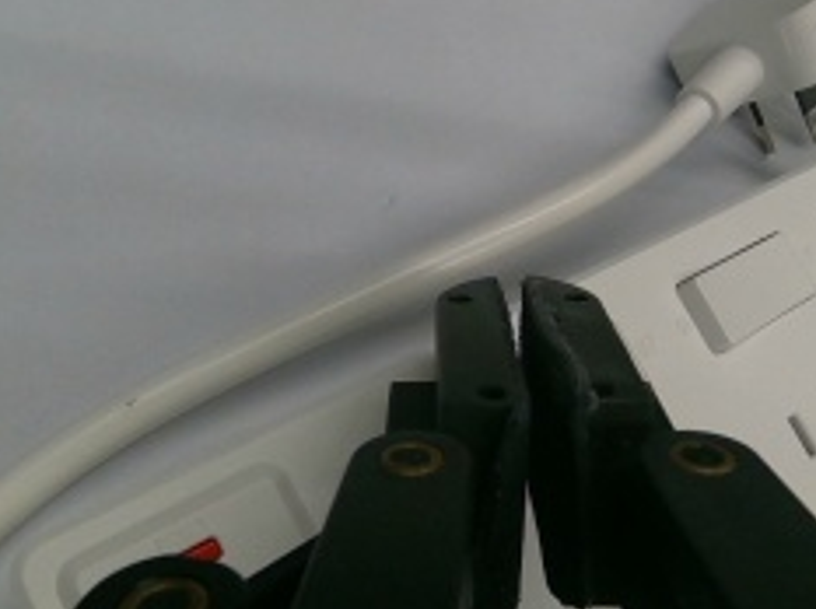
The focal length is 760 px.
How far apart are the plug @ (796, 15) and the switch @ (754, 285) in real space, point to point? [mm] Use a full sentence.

As the crow flies, the plug @ (796, 15) to the switch @ (754, 285) is 57 mm.

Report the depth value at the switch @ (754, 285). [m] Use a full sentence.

Seen from the camera, the switch @ (754, 285) lies at a depth of 0.135 m.

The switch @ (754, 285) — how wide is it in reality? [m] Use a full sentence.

The switch @ (754, 285) is roughly 0.013 m across.

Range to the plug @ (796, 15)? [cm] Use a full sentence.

The plug @ (796, 15) is at a depth of 14.7 cm.

